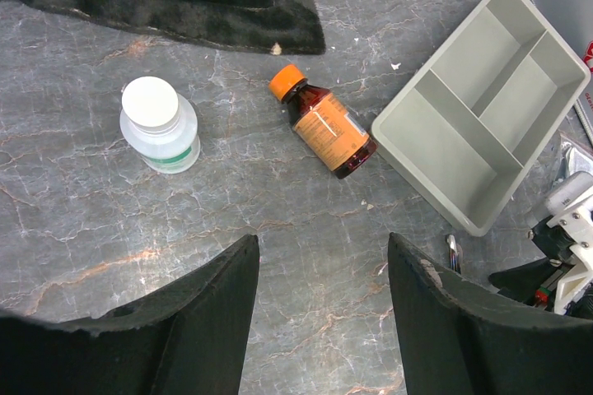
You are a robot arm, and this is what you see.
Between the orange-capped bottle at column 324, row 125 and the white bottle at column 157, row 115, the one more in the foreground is the white bottle.
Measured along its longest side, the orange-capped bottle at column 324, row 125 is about 9.7cm.
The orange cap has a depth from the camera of 28.3cm.
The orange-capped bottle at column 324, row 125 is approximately 4.1cm in width.
